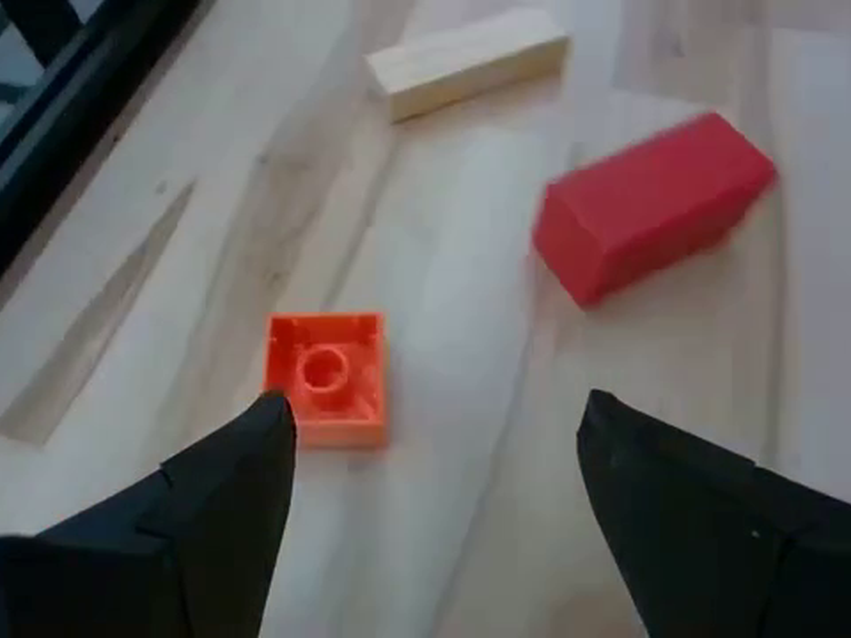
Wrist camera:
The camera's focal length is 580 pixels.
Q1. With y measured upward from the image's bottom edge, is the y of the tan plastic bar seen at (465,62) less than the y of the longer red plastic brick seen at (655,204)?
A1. no

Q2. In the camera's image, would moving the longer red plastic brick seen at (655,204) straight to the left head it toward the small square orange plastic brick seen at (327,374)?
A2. yes

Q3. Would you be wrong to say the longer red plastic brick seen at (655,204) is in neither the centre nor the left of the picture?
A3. no

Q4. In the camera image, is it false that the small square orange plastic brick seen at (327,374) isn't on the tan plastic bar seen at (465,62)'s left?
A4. yes

